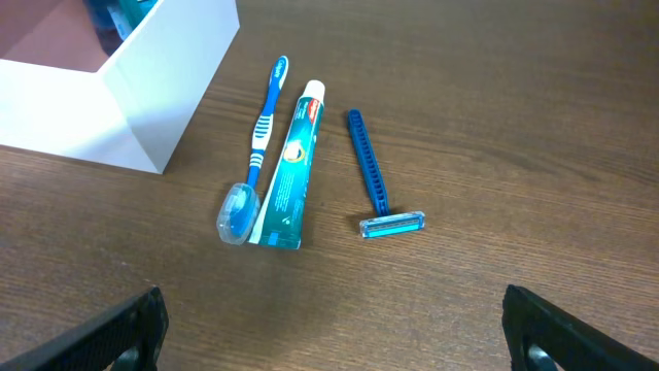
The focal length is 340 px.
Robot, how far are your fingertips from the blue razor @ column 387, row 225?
~0.131 m
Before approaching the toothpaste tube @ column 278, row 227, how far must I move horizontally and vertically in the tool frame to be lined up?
0.032 m left, then 0.046 m down
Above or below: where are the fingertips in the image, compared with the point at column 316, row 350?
above
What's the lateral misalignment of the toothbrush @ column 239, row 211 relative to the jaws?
0.056 m left
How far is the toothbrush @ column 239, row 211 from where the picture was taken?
~0.213 m
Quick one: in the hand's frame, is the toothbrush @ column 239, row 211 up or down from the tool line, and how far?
0.033 m down
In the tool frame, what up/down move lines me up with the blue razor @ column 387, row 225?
0.044 m down
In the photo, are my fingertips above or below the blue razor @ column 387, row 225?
below
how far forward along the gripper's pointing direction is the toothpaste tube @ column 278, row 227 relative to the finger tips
~0.117 m
